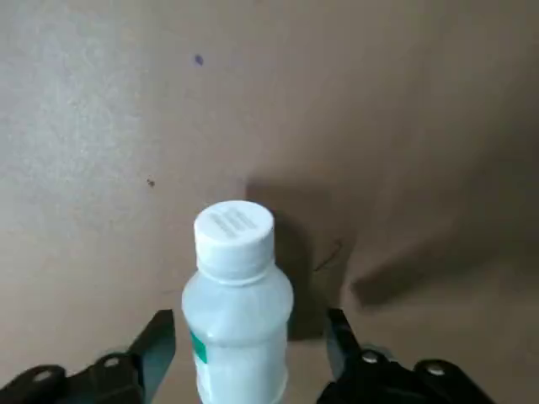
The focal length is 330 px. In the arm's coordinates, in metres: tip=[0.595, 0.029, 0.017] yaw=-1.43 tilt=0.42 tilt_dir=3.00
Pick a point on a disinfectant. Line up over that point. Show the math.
Disinfectant: pixel (234, 295)
Where the gripper would land: (252, 317)
Offset right in the image: about -0.002 m
Offset up in the image: about 0.038 m
Image right, in the arm's axes = (cos(yaw), sin(yaw)) = (cos(-1.43), sin(-1.43)) = (0.140, -0.990)
Image up, in the arm's axes = (-sin(yaw), cos(yaw)) = (0.990, 0.140)
Move = offset right * image right + offset up * image up = -0.002 * (0.140, -0.990) + 0.038 * (0.990, 0.140) = (0.037, 0.007) m
New position = tip + move = (0.595, 0.029) + (0.037, 0.007) = (0.632, 0.036) m
Length of the move = sqrt(0.037^2 + 0.007^2) = 0.038 m
Already lined up (within 0.02 m)? 0.038 >= 0.02, so no
